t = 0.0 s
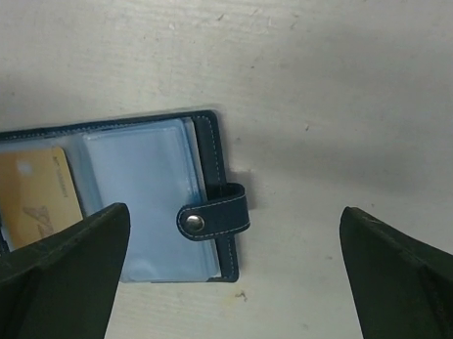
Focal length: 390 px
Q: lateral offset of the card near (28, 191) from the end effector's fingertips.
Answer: Left 12.2 cm.
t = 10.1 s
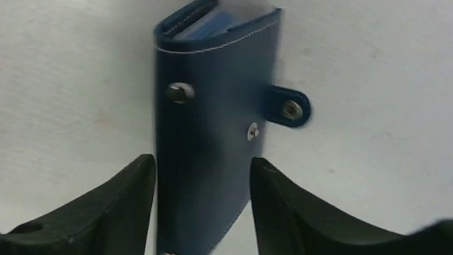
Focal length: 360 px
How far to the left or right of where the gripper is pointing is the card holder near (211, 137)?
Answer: Right 0.4 cm.
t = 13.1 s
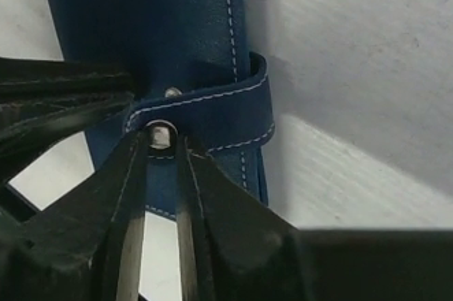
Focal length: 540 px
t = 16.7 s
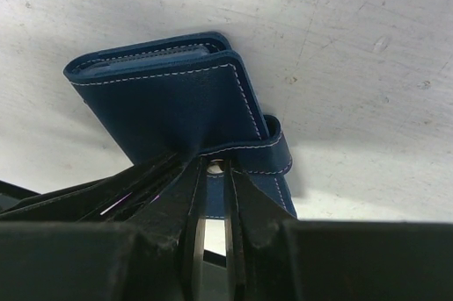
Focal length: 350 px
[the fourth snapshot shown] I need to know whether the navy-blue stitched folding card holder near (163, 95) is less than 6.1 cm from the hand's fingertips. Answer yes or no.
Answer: Yes.
